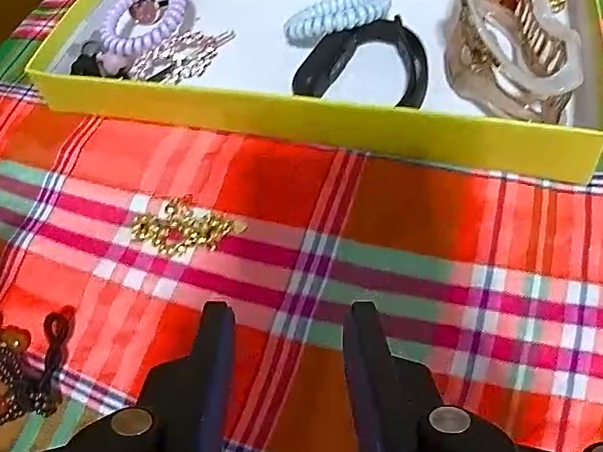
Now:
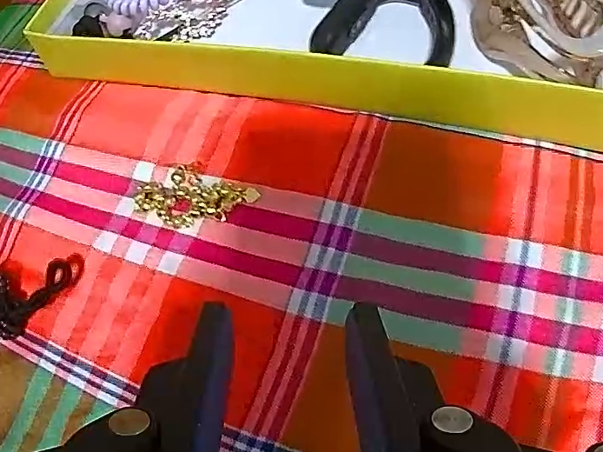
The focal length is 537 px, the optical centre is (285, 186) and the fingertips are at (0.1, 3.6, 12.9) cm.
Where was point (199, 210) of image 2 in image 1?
[191, 240]
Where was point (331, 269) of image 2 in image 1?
[311, 294]
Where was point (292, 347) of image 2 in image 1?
[275, 365]
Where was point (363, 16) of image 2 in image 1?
[342, 58]
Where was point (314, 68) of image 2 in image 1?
[297, 109]
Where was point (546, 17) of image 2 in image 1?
[515, 56]
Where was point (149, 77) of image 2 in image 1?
[143, 114]
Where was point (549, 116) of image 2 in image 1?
[513, 151]
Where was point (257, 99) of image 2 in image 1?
[245, 136]
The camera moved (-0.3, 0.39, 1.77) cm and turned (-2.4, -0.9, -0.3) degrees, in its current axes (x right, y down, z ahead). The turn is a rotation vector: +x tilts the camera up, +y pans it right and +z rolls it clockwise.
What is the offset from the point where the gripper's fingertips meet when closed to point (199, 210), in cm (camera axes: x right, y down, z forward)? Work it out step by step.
Match in image 1: (191, 240)
Lens distortion: small
Without the rotation = (191, 240) rotated by (2.4, 0.9, 0.3) degrees = (200, 217)
Parallax in y = 217 − 210 = 7 px, too small to triangulate
Estimated depth ≈ 20.1 cm
Right of the camera = (x − centre x) × depth / focal length = (199 − 285) × 20.1 / 537 = -3.2 cm
Down from the camera = (y − centre y) × depth / focal length = (210 − 186) × 20.1 / 537 = 0.9 cm
Offset = (right, down, depth) − fingertips = (-3.2, 0.9, 20.1) − (0.1, 3.6, 12.9) = (-3.3, -2.7, 7.2) cm
Is that point where the fingertips would close? no
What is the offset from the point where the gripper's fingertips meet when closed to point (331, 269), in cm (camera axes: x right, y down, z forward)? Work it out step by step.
Match in image 1: (311, 294)
Lens distortion: small
Without the rotation = (311, 294) rotated by (2.4, 0.9, 0.3) degrees = (319, 271)
Parallax in x = 319 − 331 = -12 px
Pixels from centre = 319 − 285 = 34 px
Depth = (focal length × move right − pixels from centre × move ahead) / parallax = (537 × (-0.3) − 34 × 1.77) / (-12) = (-161.1 − 60.18) / (-12) = -221.28 / (-12) = 18.4 cm
Right of the camera = (x − centre x) × depth / focal length = (331 − 285) × 18.4 / 537 = 1.6 cm
Down from the camera = (y − centre y) × depth / focal length = (269 − 186) × 18.4 / 537 = 2.8 cm
Offset = (right, down, depth) − fingertips = (1.6, 2.8, 18.4) − (0.1, 3.6, 12.9) = (1.5, -0.8, 5.5) cm
Is that point where the fingertips would close? no
